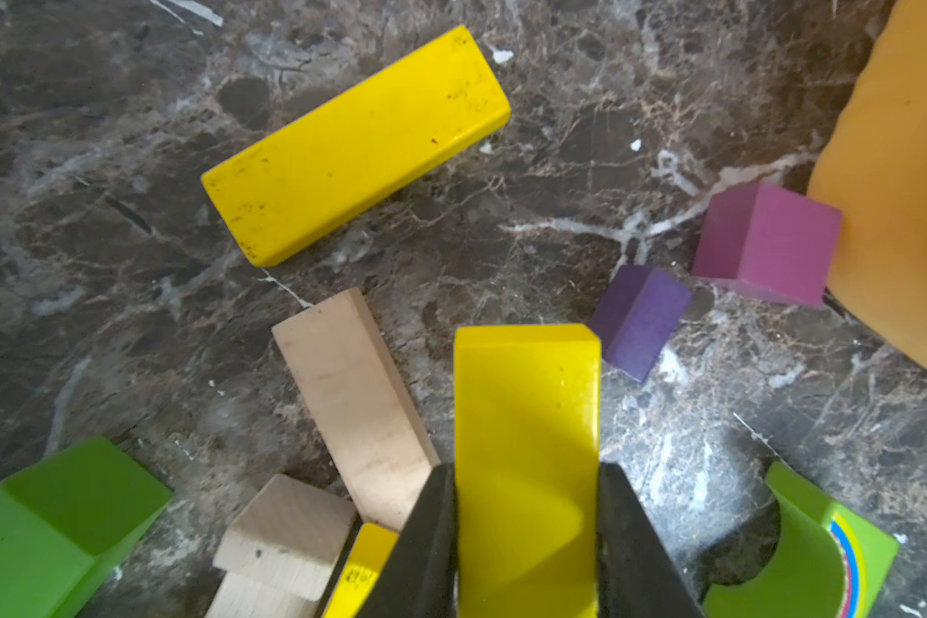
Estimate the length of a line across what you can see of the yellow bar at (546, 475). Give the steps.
True size ≈ 2.9 cm
Edges: (455, 475), (598, 475)
Size in pixels = 598 - 455 = 143 px
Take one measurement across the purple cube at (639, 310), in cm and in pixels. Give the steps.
True size ≈ 3.0 cm
Edges: (609, 363), (664, 269)
Size in pixels = sqrt((664 - 609)^2 + (363 - 269)^2) = 109 px
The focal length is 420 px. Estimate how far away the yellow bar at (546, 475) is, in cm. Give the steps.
Distance = focal length * true size / size in pixels = 420 * 2.9 / 143 = 8.5 cm
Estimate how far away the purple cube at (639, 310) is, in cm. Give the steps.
Distance = focal length * true size / size in pixels = 420 * 3.0 / 109 = 11.6 cm
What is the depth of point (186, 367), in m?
0.135
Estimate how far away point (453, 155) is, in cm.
14.2
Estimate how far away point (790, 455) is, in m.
0.161
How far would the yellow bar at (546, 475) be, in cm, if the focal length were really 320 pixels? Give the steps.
Distance = focal length * true size / size in pixels = 320 * 2.9 / 143 = 6.5 cm
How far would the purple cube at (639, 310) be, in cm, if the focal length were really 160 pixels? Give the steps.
Distance = focal length * true size / size in pixels = 160 * 3.0 / 109 = 4.4 cm
